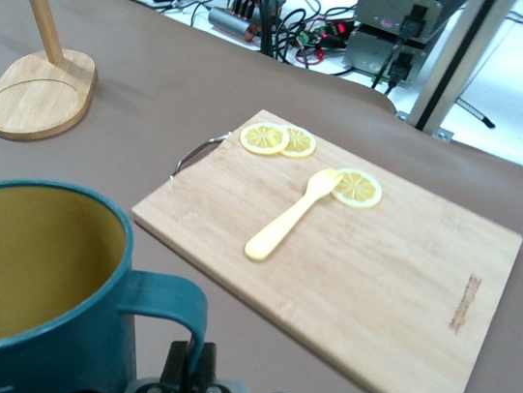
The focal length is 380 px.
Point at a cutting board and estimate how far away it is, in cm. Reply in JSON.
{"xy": [389, 289], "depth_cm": 33.9}
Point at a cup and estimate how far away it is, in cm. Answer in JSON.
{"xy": [25, 294], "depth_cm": 15.6}
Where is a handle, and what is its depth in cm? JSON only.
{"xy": [49, 34], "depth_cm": 54.1}
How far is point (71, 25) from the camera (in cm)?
67.7
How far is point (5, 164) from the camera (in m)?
0.44
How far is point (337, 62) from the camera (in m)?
0.65
